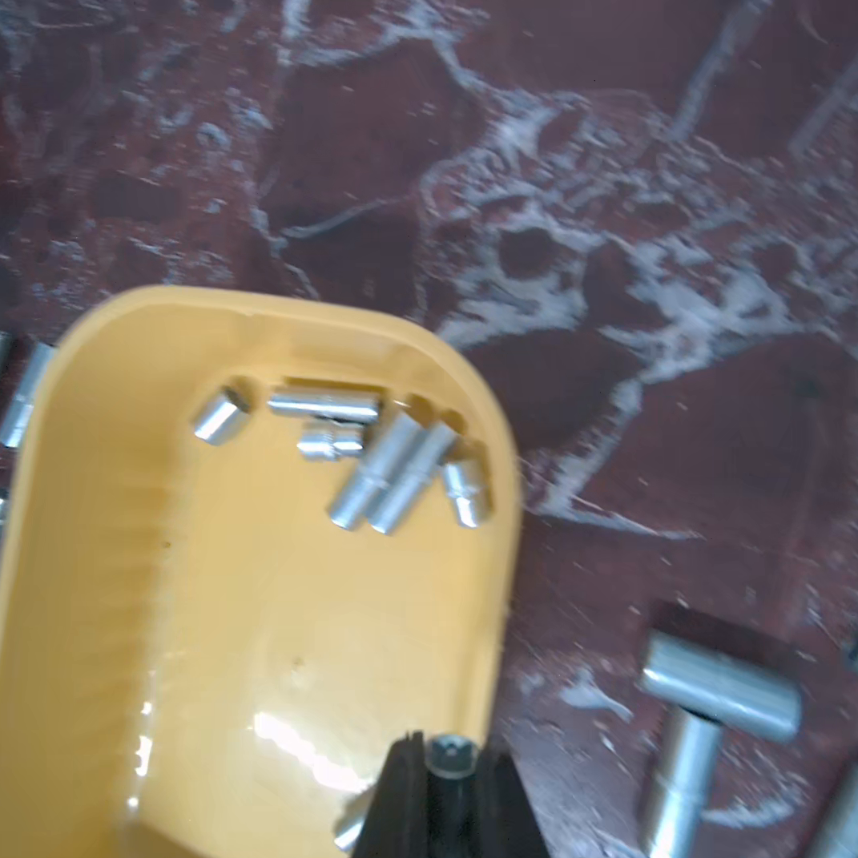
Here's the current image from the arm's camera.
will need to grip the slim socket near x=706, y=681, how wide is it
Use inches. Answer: 0.8 inches wide.
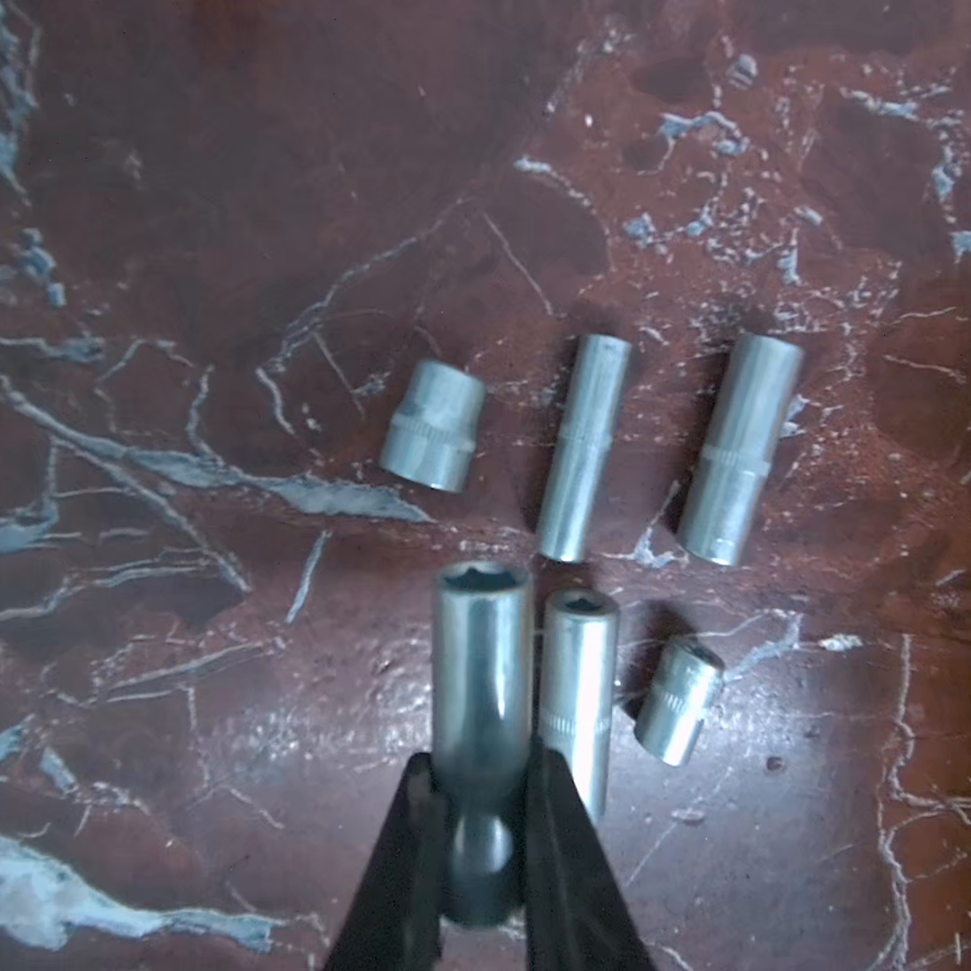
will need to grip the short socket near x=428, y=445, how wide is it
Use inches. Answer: 0.7 inches wide.
